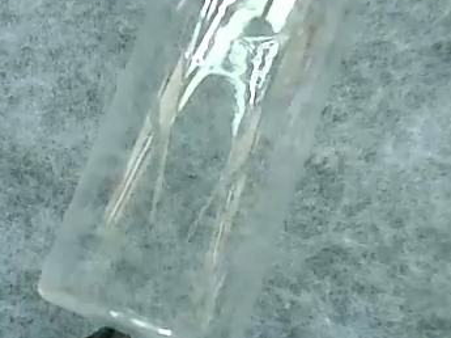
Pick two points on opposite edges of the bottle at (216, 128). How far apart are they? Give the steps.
Actual size ≈ 5.0 cm
Endpoints: (116, 88), (305, 164)
Size in pixels = sqrt((305 - 116)^2 + (164 - 88)^2) = 204 px
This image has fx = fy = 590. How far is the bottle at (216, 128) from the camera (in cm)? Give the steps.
Distance from the camera = focal length * actual size / size in pixels = 590 * 5.0 / 204 = 14.5 cm
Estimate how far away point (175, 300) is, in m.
0.14
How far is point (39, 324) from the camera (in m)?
0.14
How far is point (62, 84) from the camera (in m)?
0.15
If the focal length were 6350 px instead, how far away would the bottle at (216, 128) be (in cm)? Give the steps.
Distance from the camera = focal length * actual size / size in pixels = 6350 * 5.0 / 204 = 155.6 cm
